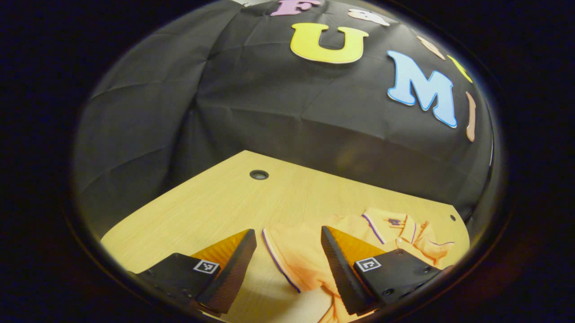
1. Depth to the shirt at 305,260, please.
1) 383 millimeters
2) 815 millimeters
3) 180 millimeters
3
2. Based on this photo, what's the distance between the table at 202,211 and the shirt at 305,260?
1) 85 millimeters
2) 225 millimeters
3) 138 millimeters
2
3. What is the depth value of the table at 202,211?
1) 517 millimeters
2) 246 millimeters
2
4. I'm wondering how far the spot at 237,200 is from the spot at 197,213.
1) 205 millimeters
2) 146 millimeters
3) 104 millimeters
3
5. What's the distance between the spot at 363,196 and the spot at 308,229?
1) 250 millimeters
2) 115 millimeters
1
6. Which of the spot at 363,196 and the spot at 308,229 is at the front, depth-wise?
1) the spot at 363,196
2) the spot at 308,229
2
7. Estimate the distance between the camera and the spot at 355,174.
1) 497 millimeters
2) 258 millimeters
1
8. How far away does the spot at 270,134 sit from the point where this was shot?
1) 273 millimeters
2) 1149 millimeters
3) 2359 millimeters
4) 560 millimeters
4
